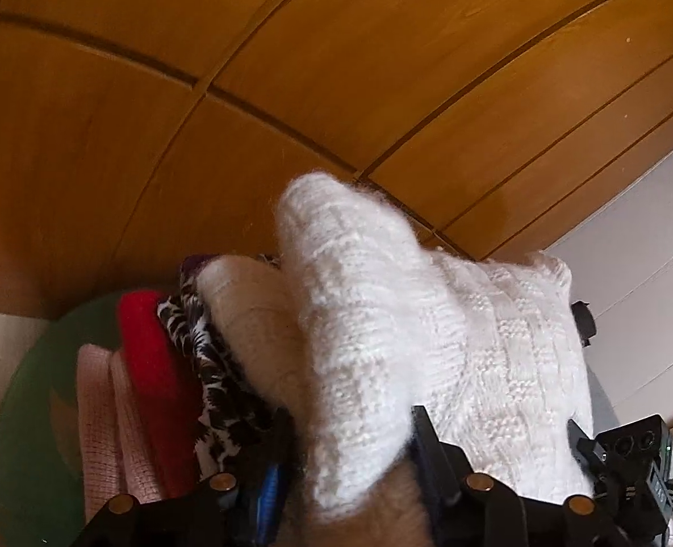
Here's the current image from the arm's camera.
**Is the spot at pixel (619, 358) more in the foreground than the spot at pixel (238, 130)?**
no

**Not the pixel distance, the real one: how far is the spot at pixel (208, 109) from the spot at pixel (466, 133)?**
52.7 cm

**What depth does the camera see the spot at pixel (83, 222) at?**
51.3 cm

